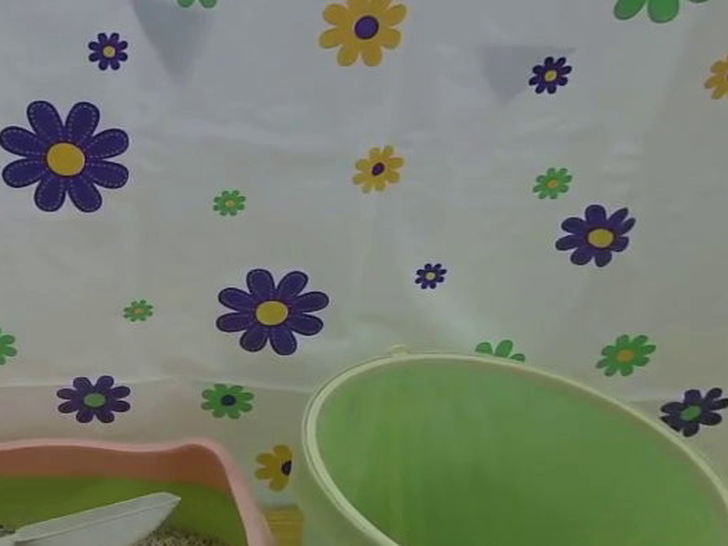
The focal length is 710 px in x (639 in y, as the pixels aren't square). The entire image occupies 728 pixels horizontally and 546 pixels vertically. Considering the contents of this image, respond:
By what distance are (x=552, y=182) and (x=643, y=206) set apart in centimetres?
7.9

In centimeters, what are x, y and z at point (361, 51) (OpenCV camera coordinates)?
(-0.4, -17.2, 52.5)

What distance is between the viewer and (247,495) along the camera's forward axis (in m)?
0.551

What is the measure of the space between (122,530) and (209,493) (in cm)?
22.9

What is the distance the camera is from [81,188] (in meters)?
0.517

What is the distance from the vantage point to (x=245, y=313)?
2.048 ft

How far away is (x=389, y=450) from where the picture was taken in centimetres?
59.3

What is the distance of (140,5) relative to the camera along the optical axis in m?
0.468

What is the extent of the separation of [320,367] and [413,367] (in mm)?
120

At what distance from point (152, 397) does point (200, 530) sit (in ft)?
0.493

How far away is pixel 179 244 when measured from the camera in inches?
22.68

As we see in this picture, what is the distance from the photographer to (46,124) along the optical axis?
486 mm

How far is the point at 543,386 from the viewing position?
58.5 cm

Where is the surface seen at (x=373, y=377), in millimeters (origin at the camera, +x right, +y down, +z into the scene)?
(7, 92, 577)

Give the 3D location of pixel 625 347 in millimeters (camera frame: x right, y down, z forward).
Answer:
(233, 78, 725)

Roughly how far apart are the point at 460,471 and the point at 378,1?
40.0cm

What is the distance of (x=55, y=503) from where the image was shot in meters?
0.626
